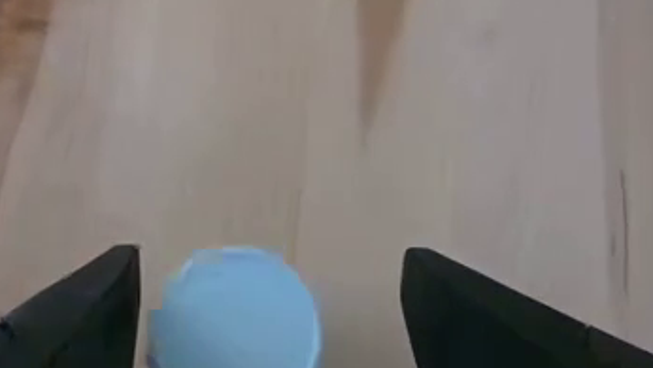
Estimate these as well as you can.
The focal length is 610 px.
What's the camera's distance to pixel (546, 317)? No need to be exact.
It's about 0.08 m away.

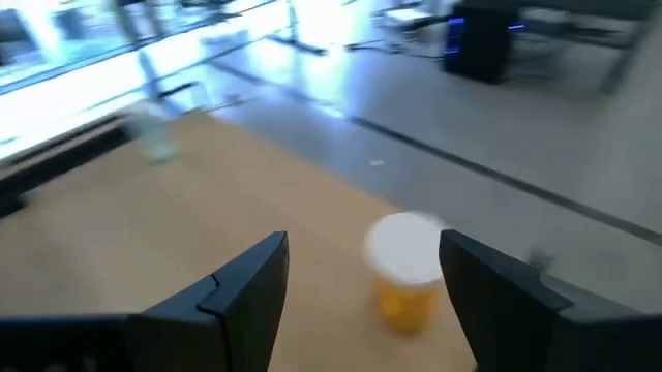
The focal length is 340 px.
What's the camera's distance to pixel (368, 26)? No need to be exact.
It's about 3.15 m away.

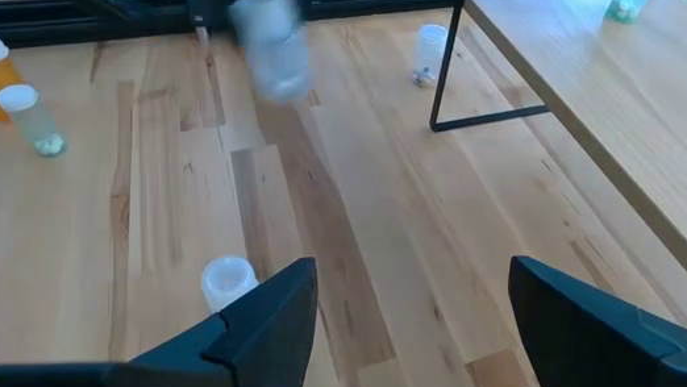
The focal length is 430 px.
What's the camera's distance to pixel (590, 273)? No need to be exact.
It's about 0.34 m away.

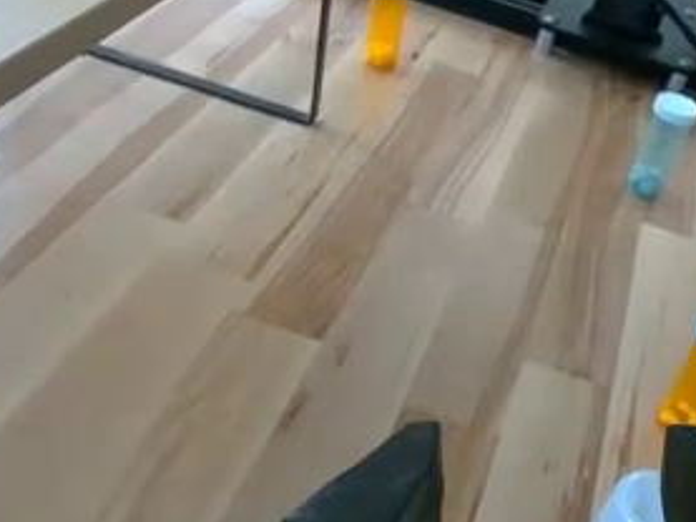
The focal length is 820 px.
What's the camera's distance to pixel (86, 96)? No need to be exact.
It's about 0.50 m away.

